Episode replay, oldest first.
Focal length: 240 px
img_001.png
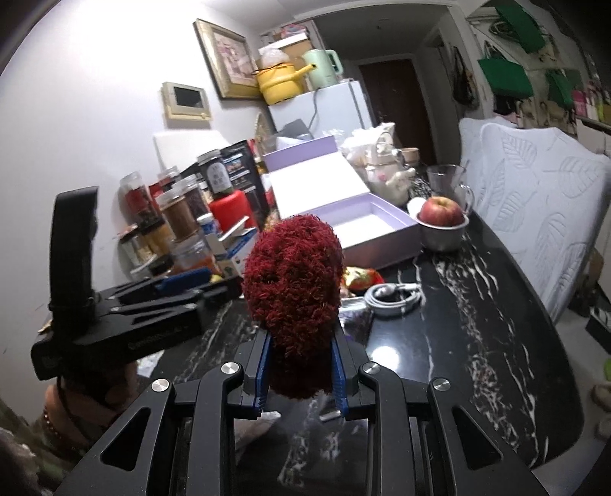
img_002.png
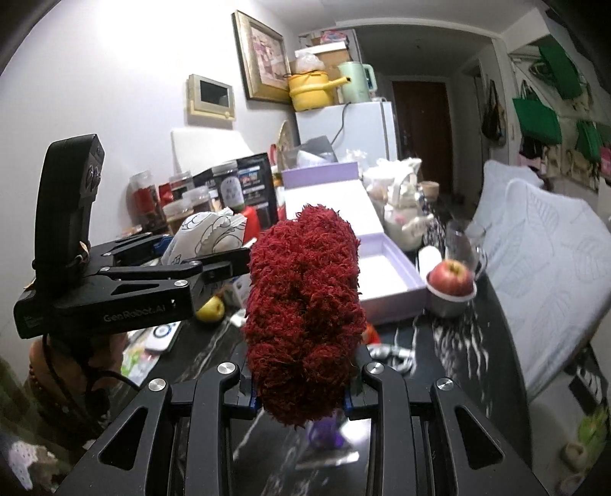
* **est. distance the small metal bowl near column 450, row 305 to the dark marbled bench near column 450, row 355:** 7.7 cm.
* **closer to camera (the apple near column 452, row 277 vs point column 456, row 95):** The apple near column 452, row 277.
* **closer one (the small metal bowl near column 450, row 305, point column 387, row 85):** The small metal bowl near column 450, row 305.
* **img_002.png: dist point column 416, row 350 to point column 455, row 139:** 393.7 cm.
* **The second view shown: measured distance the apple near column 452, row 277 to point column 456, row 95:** 380.9 cm.
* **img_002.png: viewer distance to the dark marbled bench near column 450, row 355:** 27.0 cm.
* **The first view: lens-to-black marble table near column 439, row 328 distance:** 23.5 cm.
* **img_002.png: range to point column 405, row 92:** 274.5 cm.
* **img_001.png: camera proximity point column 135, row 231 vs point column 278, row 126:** Point column 135, row 231.
